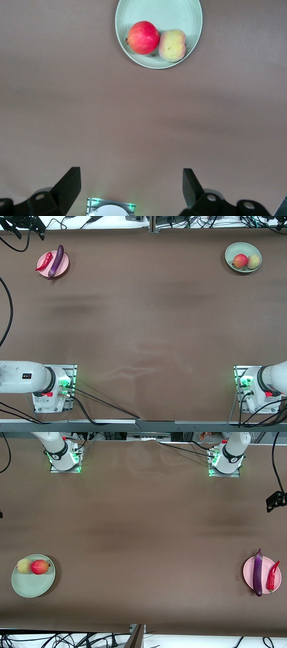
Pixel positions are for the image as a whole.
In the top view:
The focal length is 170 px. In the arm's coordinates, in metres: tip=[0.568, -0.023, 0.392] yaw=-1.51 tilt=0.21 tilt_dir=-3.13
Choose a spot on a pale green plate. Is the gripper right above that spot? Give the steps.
Pale green plate: at (162, 12)
Spot straight below the gripper: (141, 87)
Gap right in the picture ≈ 0.061 m
Gap up in the picture ≈ 0.205 m
Picture right, in the arm's axes = (cos(yaw), sin(yaw)) = (cos(-1.51), sin(-1.51)) = (0.061, -0.998)
Picture up, in the arm's axes = (-sin(yaw), cos(yaw)) = (0.998, 0.061)
Move = gap right × picture right + gap up × picture up = 0.061 × (0.061, -0.998) + 0.205 × (0.998, 0.061) = (0.208, -0.048) m
New position = tip + move = (0.568, -0.023) + (0.208, -0.048) = (0.776, -0.071) m
Distance to move = √(0.208² + (-0.048)²) = 0.213 m
Lined up (within 0.02 m)? 0.213 ≥ 0.02, so no
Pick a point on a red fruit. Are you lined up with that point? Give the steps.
Red fruit: at (143, 37)
Spot straight below the gripper: (141, 87)
Gap right in the picture ≈ 0.010 m
Gap up in the picture ≈ 0.137 m
Picture right, in the arm's axes = (cos(yaw), sin(yaw)) = (cos(-1.51), sin(-1.51)) = (0.061, -0.998)
Picture up, in the arm's axes = (-sin(yaw), cos(yaw)) = (0.998, 0.061)
Move = gap right × picture right + gap up × picture up = 0.010 × (0.061, -0.998) + 0.137 × (0.998, 0.061) = (0.137, -0.002) m
New position = tip + move = (0.568, -0.023) + (0.137, -0.002) = (0.705, -0.025) m
Distance to move = √(0.137² + (-0.002)²) = 0.137 m
Lined up (within 0.02 m)? 0.137 ≥ 0.02, so no
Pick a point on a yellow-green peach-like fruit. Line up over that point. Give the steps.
Yellow-green peach-like fruit: at (172, 44)
Spot straight below the gripper: (141, 87)
Gap right in the picture ≈ 0.079 m
Gap up in the picture ≈ 0.120 m
Picture right, in the arm's axes = (cos(yaw), sin(yaw)) = (cos(-1.51), sin(-1.51)) = (0.061, -0.998)
Picture up, in the arm's axes = (-sin(yaw), cos(yaw)) = (0.998, 0.061)
Move = gap right × picture right + gap up × picture up = 0.079 × (0.061, -0.998) + 0.120 × (0.998, 0.061) = (0.125, -0.072) m
New position = tip + move = (0.568, -0.023) + (0.125, -0.072) = (0.693, -0.095) m
Distance to move = √(0.125² + (-0.072)²) = 0.144 m
Lined up to begin with (within 0.02 m)? 0.144 ≥ 0.02, so no
